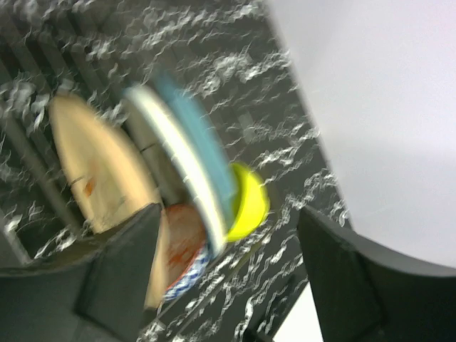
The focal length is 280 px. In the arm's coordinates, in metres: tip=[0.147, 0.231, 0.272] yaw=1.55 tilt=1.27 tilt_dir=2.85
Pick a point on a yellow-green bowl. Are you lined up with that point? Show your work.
Yellow-green bowl: at (251, 206)
Spot straight below the gripper: (90, 239)
Offset right in the image ≈ 0.150 m
Offset up in the image ≈ 0.039 m
Image right, in the arm's axes = (cos(yaw), sin(yaw)) = (cos(1.55), sin(1.55)) = (0.021, 1.000)
Image up, in the arm's axes = (-sin(yaw), cos(yaw)) = (-1.000, 0.021)
Move = offset right × image right + offset up × image up = 0.150 × (0.021, 1.000) + 0.039 × (-1.000, 0.021) = (-0.036, 0.151) m
New position = tip + move = (0.147, 0.231) + (-0.036, 0.151) = (0.111, 0.382) m
Distance to move = √((-0.036)² + 0.151²) = 0.155 m
Lined up (within 0.02 m)? 0.155 ≥ 0.02, so no
